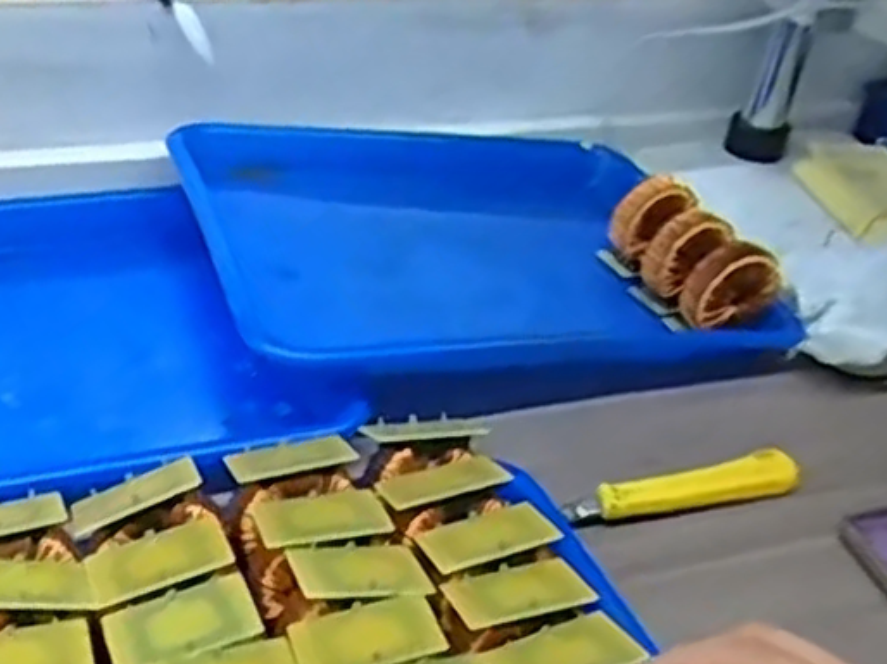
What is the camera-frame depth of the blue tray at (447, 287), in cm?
63.8
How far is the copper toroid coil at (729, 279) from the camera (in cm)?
61.4
